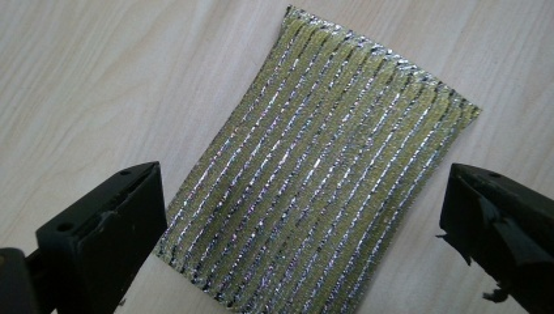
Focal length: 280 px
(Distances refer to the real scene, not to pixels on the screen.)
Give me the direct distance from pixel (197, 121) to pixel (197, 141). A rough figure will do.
11 millimeters
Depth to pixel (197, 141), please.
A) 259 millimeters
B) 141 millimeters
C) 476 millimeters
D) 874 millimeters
B
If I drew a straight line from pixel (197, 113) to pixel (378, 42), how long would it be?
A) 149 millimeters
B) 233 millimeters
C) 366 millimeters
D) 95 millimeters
D
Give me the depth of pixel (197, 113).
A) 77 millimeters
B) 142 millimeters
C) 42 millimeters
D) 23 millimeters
B
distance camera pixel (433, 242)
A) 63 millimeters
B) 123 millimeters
B
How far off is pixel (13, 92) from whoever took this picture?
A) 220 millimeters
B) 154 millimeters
B
